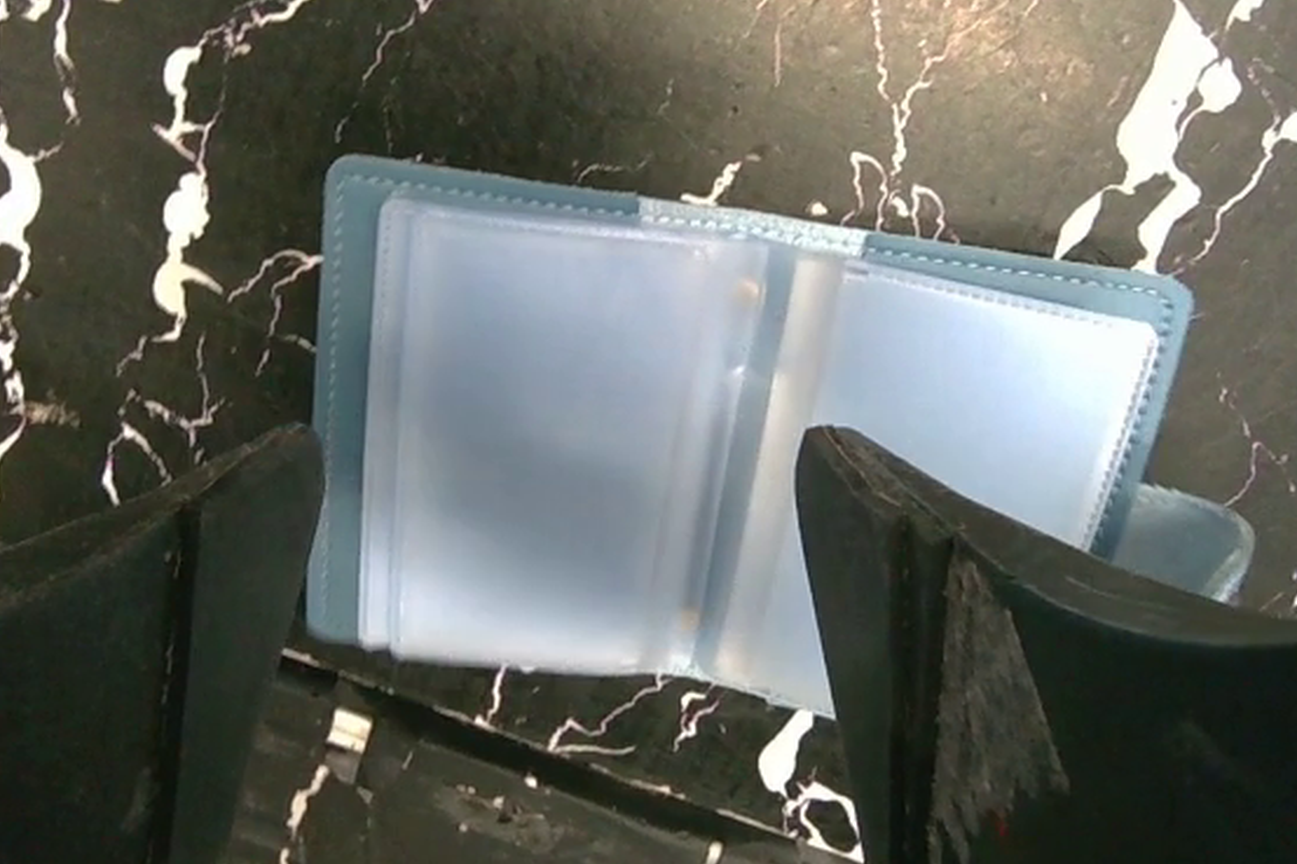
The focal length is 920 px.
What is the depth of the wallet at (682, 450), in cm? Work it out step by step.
Actual span ≈ 19.4 cm
Opposite edges: (314, 397), (1250, 532)
Span in pixels = sqrt((1250 - 314)^2 + (532 - 397)^2) = 946 px
Distance from the camera = focal length * actual span / span in pixels = 920 * 19.4 / 946 = 18.9 cm
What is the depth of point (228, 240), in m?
0.179
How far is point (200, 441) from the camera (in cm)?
19.2
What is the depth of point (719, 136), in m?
0.169
